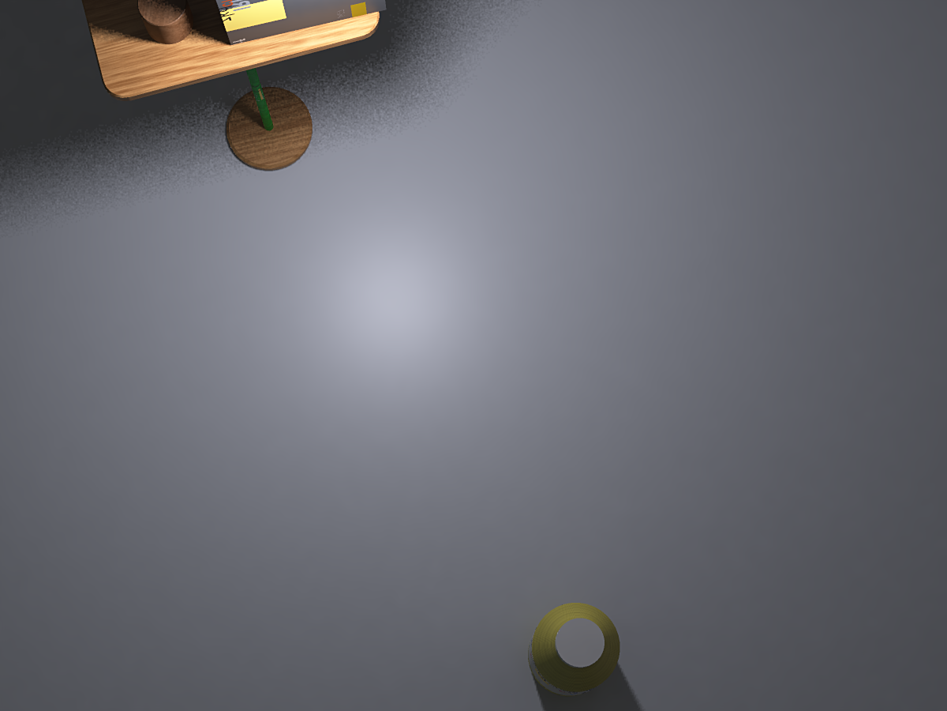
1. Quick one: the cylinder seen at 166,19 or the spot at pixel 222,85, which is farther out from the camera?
The spot at pixel 222,85
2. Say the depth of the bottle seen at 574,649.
1.15 m
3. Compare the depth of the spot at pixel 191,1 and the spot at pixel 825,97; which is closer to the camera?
The spot at pixel 191,1
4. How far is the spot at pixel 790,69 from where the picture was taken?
1.38 m
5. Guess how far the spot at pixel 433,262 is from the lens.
1.35 m
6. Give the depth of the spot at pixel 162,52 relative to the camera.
1.13 m
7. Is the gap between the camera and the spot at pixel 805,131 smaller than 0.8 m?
Nope
